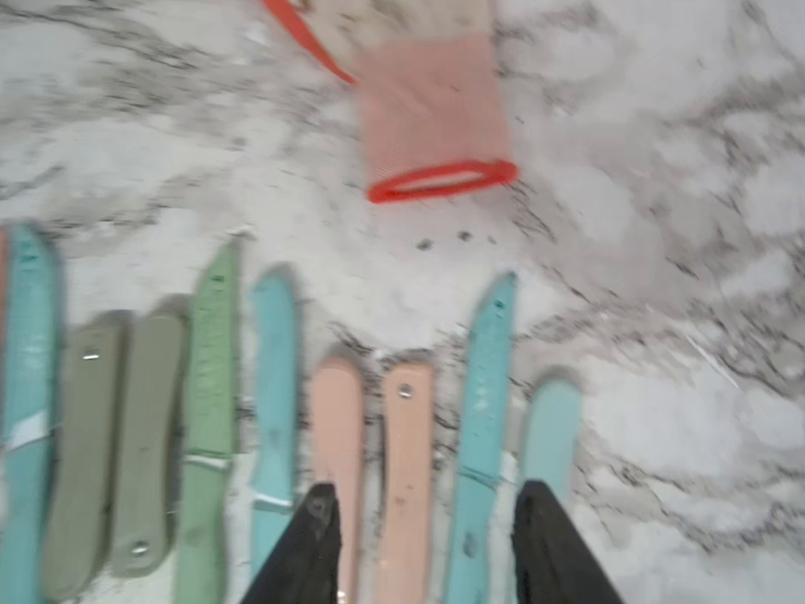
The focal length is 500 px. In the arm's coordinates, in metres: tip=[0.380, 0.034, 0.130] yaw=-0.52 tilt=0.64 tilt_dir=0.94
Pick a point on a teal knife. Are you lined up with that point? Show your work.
Teal knife: pixel (487, 364)
Where the gripper would land if lowered straight down: (393, 408)
Offset right in the picture ≈ 0.043 m
Offset up in the picture ≈ 0.017 m
Picture right, in the arm's axes = (cos(yaw), sin(yaw)) = (cos(-0.52), sin(-0.52)) = (0.868, -0.497)
Picture up, in the arm's axes = (-sin(yaw), cos(yaw)) = (0.497, 0.868)
Move = offset right · picture right + offset up · picture up = 0.043 · (0.868, -0.497) + 0.017 · (0.497, 0.868) = (0.046, -0.007) m
New position = tip + move = (0.380, 0.034) + (0.046, -0.007) = (0.426, 0.027) m
Length of the move = √(0.046² + (-0.007)²) = 0.047 m
Lined up (within 0.02 m)? 0.047 ≥ 0.02, so no
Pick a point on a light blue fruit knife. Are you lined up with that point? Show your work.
Light blue fruit knife: pixel (32, 295)
Where the gripper would land if lowered straight down: (393, 408)
Offset right in the picture ≈ -0.156 m
Offset up in the picture ≈ 0.043 m
Picture right, in the arm's axes = (cos(yaw), sin(yaw)) = (cos(-0.52), sin(-0.52)) = (0.868, -0.497)
Picture up, in the arm's axes = (-sin(yaw), cos(yaw)) = (0.497, 0.868)
Move = offset right · picture right + offset up · picture up = -0.156 · (0.868, -0.497) + 0.043 · (0.497, 0.868) = (-0.114, 0.115) m
New position = tip + move = (0.380, 0.034) + (-0.114, 0.115) = (0.266, 0.149) m
Length of the move = √((-0.114)² + 0.115²) = 0.162 m
Lined up (within 0.02 m)? 0.162 ≥ 0.02, so no
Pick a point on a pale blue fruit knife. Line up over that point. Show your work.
Pale blue fruit knife: pixel (274, 311)
Where the gripper would land if lowered straight down: (393, 408)
Offset right in the picture ≈ -0.051 m
Offset up in the picture ≈ 0.037 m
Picture right, in the arm's axes = (cos(yaw), sin(yaw)) = (cos(-0.52), sin(-0.52)) = (0.868, -0.497)
Picture up, in the arm's axes = (-sin(yaw), cos(yaw)) = (0.497, 0.868)
Move = offset right · picture right + offset up · picture up = -0.051 · (0.868, -0.497) + 0.037 · (0.497, 0.868) = (-0.026, 0.057) m
New position = tip + move = (0.380, 0.034) + (-0.026, 0.057) = (0.354, 0.091) m
Length of the move = √((-0.026)² + 0.057²) = 0.063 m
Lined up to begin with (within 0.02 m)? 0.063 ≥ 0.02, so no
